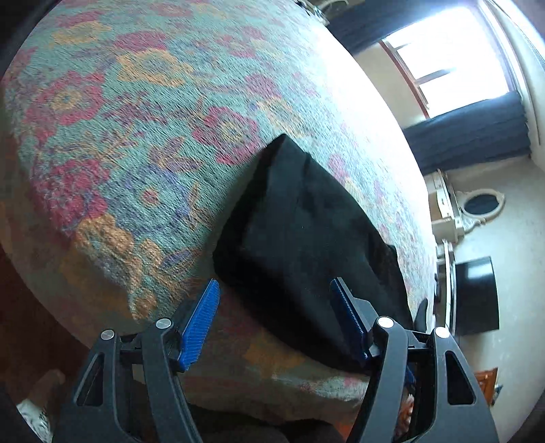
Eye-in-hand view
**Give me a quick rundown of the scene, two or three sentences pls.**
A dark piece of fabric, probably clothing, is lying on a bed with a colorful floral-patterned cover. The two dark gripper fingers are in the foreground, near the fabric. Behind the bed there's a bright window with dark curtains and some items along the wall.

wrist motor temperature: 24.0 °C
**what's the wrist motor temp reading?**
The wrist motor temperature is 24.0 °C.

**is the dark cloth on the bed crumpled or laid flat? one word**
Crumpled

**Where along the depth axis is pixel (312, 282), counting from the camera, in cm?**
18.4 centimeters

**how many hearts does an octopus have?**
Three hearts

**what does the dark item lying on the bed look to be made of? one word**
Fabric

